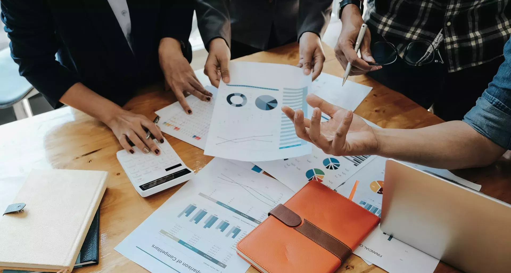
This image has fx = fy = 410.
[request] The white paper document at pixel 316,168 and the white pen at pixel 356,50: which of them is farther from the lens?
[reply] white pen
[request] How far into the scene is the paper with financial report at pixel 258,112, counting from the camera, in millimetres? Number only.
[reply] 749
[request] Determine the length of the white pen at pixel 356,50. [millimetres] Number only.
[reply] 124
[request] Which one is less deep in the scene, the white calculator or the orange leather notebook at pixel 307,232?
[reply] orange leather notebook
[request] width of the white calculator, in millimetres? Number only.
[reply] 122
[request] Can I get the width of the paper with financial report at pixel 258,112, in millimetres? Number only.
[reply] 209
